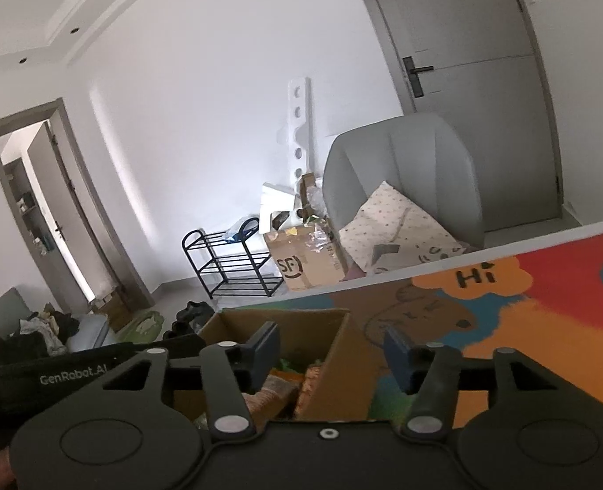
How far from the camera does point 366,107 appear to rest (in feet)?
5.524

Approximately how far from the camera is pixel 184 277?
2679mm

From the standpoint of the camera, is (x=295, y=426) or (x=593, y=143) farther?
(x=593, y=143)

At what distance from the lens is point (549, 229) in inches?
59.60

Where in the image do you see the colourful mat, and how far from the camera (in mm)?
[585, 312], 248 mm

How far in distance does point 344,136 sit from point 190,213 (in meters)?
1.626

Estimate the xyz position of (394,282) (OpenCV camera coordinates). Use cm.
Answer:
(13.3, 5.4, 45.6)

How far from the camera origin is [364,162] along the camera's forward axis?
3.306 feet

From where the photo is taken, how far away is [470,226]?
0.856 meters

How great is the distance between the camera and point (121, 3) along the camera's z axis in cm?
164.1

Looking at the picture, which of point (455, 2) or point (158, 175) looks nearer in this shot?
point (455, 2)

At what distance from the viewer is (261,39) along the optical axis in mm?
1651

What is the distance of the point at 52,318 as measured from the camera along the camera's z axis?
4.559ft

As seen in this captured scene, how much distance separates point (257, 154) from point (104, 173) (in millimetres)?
1441

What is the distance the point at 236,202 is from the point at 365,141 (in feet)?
4.383

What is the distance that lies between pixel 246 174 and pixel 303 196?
49.9 centimetres

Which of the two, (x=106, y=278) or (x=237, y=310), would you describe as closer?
(x=237, y=310)

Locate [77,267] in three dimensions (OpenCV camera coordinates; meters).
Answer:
(-2.305, 0.216, 2.811)
